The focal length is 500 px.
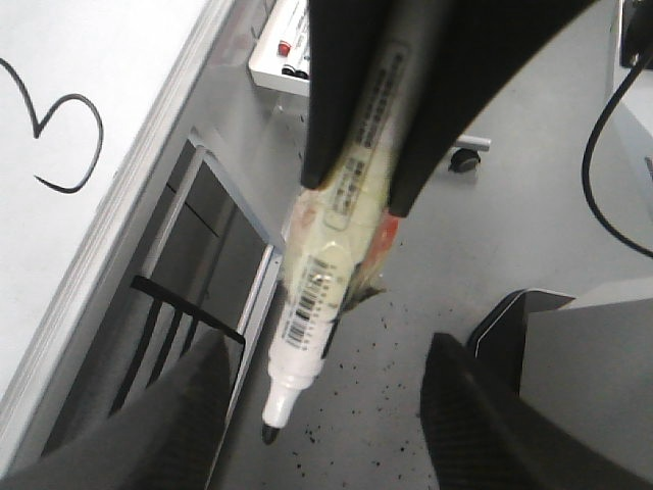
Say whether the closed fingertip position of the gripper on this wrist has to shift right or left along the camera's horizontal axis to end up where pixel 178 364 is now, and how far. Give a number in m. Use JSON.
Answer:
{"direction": "left", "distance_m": 0.027}

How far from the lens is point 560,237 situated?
3.714ft

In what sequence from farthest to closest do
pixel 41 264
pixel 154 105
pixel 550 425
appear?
pixel 154 105 > pixel 41 264 > pixel 550 425

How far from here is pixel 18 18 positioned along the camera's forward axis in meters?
0.29

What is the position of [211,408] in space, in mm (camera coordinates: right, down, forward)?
(-22, 36, 98)

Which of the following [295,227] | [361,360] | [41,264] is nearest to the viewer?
[295,227]

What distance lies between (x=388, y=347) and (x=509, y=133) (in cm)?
61.1

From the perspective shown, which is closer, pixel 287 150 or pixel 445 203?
pixel 287 150

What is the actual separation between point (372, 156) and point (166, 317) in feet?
1.32

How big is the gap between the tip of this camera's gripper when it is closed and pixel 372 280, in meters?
0.03

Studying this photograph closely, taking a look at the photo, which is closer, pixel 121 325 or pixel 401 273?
pixel 121 325

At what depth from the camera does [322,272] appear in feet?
0.39

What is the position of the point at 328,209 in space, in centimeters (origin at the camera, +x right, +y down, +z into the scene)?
(0.0, -0.3, 11.6)

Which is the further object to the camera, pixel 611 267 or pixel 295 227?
pixel 611 267

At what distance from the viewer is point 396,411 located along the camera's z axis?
3.368 ft

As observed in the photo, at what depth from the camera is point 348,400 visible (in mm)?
1049

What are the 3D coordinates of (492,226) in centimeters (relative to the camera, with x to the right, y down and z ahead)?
(38.1, 0.3, 116.3)

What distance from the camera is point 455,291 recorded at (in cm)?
111.3

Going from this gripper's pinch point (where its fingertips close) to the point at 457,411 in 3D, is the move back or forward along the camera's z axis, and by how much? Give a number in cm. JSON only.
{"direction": "back", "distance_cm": 2.4}

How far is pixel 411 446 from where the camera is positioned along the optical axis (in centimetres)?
99.7

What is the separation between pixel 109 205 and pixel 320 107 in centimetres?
26.4

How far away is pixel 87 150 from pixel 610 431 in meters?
0.59

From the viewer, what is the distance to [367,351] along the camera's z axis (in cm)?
108.5

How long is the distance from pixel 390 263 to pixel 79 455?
1.11 metres

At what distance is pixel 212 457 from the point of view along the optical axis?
102 mm

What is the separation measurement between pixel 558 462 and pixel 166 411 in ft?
0.19

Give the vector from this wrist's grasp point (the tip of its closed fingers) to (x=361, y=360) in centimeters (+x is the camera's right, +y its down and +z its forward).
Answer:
(7.4, 25.8, 96.2)
